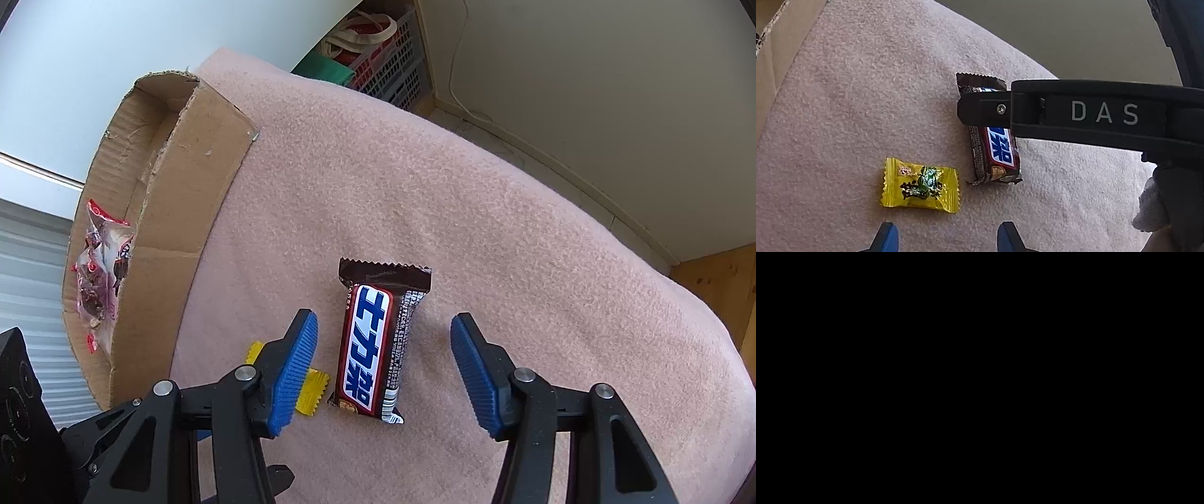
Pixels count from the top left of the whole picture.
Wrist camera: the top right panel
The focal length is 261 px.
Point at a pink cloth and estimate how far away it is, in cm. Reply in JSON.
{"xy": [912, 71], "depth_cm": 16.5}
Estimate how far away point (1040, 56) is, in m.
0.667
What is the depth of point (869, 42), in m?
0.159
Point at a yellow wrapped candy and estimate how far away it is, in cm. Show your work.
Position in the image: (919, 189)
Endpoints: (919, 208), (923, 165)
Size in pixels = √((923 - 919)² + (208 - 165)²) = 43 px
Physical size ≈ 2.4 cm
Distance from the camera = focal length · physical size / size in pixels = 261 · 2.4 / 43 = 14.6 cm
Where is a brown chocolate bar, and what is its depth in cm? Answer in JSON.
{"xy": [993, 156], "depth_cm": 15.3}
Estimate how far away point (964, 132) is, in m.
0.171
